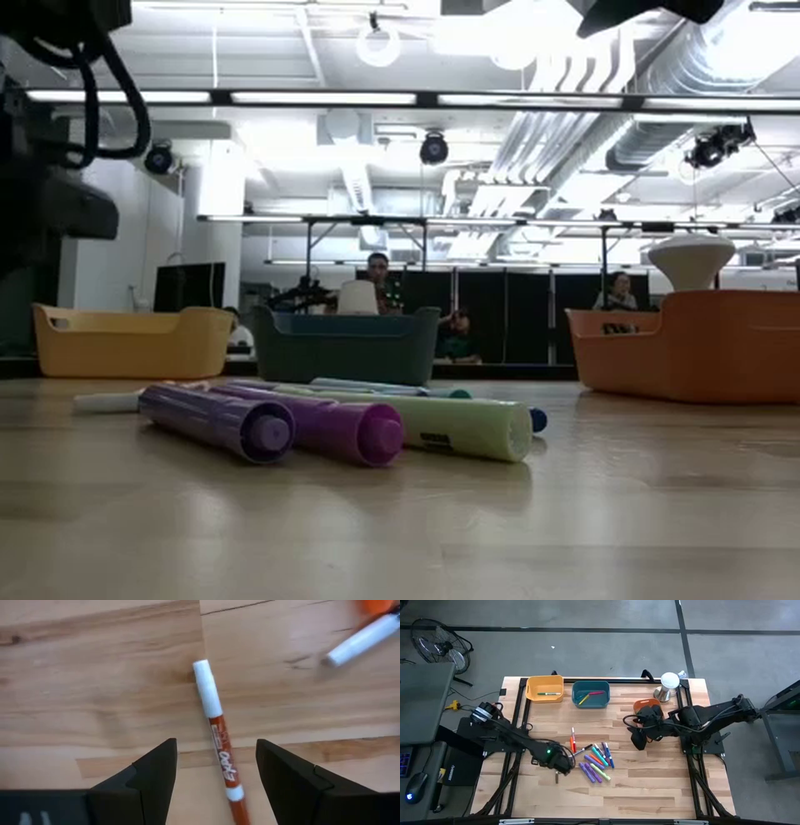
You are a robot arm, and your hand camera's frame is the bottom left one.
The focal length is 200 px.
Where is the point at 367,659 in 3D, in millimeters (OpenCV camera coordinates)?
(93, -31, 112)

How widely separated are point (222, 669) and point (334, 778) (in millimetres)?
76

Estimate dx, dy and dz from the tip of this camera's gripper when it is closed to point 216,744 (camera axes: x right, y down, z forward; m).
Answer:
(-0.001, -0.001, 0.014)

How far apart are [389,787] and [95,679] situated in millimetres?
211

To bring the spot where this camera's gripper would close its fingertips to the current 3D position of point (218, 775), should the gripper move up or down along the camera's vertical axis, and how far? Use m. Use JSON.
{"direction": "down", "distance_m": 0.024}

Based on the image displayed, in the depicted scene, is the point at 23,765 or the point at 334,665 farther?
the point at 23,765

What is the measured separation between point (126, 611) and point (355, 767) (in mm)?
174

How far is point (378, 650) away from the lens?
110 millimetres

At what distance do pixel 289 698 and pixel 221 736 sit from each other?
47 mm

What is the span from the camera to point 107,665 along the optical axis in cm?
11.9

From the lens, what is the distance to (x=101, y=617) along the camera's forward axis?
4.30 inches

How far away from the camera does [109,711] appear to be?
12.9cm

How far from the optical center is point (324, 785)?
0.200 feet

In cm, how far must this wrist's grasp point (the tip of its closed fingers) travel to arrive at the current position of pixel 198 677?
4.2

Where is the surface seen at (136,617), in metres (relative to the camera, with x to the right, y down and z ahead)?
(-0.035, -0.052, 0.109)

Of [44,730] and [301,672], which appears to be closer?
[301,672]

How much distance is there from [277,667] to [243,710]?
3.2 cm

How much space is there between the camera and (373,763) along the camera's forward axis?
135mm

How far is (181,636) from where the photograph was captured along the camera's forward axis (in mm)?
111

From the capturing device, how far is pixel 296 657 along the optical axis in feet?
0.370

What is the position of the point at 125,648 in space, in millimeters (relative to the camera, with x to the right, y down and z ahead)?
(-43, -37, 115)

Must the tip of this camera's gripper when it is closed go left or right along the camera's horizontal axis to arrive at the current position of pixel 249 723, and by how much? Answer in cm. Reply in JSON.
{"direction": "right", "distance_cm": 2.0}

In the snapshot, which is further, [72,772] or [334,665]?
[72,772]

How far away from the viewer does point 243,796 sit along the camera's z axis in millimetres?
136

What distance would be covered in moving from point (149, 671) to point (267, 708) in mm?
74
